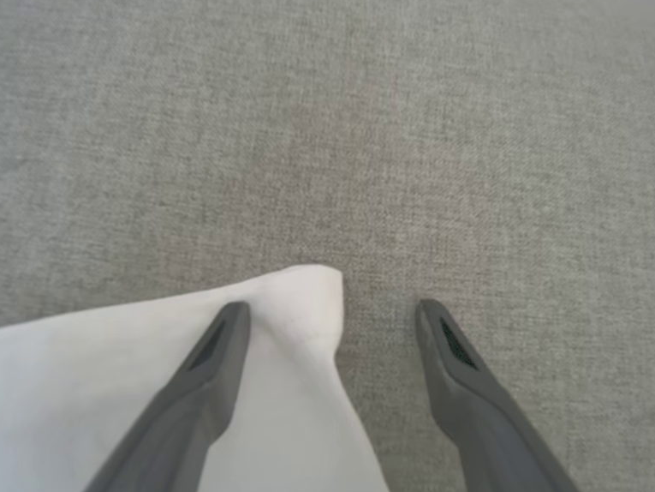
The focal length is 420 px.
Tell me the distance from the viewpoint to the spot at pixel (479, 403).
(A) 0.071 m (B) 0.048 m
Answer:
(A)
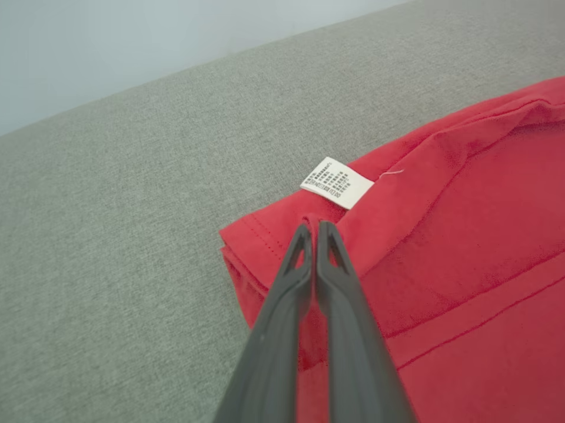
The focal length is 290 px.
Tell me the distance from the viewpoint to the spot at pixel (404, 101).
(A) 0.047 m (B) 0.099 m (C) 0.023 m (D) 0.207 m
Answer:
(D)
